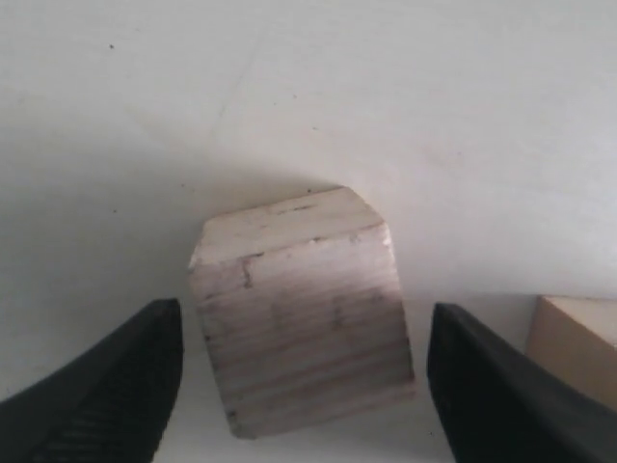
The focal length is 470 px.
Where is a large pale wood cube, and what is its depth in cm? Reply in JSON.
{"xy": [294, 279], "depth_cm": 11.6}
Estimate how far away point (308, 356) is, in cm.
12.2
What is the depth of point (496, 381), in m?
0.09
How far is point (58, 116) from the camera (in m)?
0.15
